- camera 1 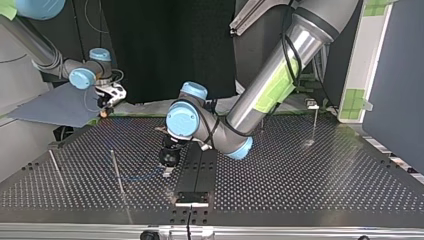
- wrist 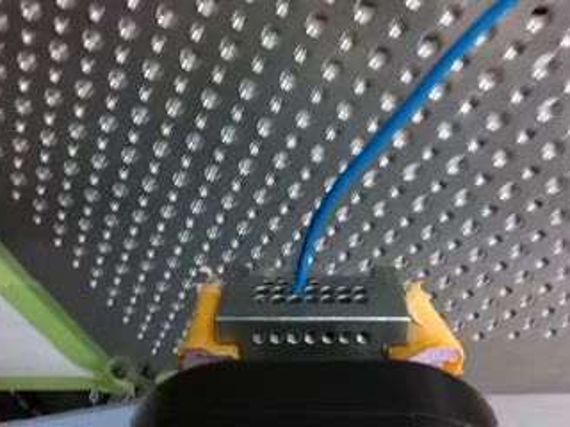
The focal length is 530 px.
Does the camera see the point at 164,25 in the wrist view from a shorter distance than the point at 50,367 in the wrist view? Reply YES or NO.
YES.

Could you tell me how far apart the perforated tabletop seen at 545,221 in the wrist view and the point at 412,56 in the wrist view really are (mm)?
107 millimeters.

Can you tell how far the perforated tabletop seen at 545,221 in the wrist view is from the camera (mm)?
254 millimeters.

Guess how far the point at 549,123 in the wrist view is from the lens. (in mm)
221 millimeters.

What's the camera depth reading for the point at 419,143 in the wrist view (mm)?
241 millimeters.

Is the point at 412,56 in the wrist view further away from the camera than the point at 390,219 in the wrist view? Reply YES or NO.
NO.

